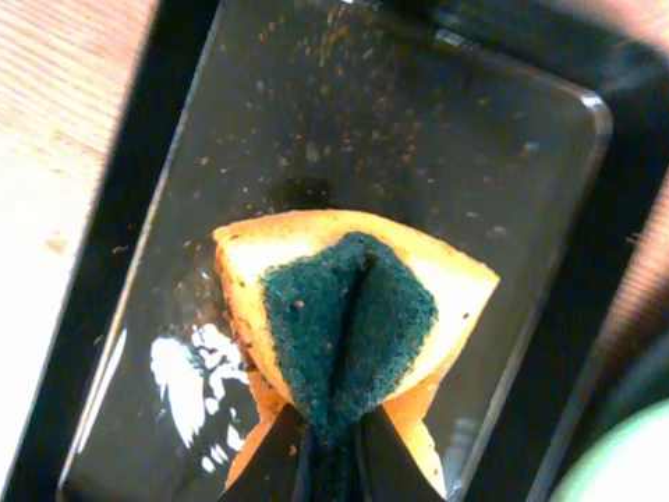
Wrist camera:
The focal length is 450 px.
### Which is closer to where the photo was taken from, the small rectangular tray at (439, 127) or the sponge at (349, 328)? Tell me briefly.
The sponge, I think.

### Please tell me whether the spot at (158, 88) or the spot at (432, 225) is farther from the camera. Tell me briefly.
The spot at (432, 225) is farther.

### Estimate how far the small rectangular tray at (439, 127) lies from the sponge at (349, 328) in the physical scene. (in mm) Tell me briefly.
Best guess: 141 mm.

### How far off is the spot at (55, 162) from the spot at (158, 88) (mm)? Tell me briefly.
Close to 61 mm.

### Tell me the distance from the viewpoint to the spot at (55, 162). (in mm) Tell me briefly.
Looks like 186 mm.

### Under 300 mm from the camera, the spot at (89, 340)?
yes

### Can you tell how far the spot at (652, 320) is from the camera (mm)? Tell me briefly.
That's 215 mm.

### Tell me the distance between the spot at (432, 225) and the spot at (652, 320). (in mm) Tell me briefly.
Estimated: 119 mm.

